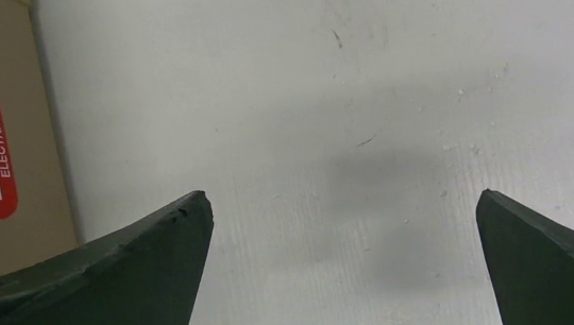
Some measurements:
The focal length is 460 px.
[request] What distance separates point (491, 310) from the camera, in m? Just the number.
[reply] 0.257
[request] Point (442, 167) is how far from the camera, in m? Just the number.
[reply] 0.267
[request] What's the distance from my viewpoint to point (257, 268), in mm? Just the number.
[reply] 294
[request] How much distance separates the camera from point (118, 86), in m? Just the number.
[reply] 0.322
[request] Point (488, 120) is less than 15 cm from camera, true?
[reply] no
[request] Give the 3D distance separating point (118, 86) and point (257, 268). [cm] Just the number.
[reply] 15.3
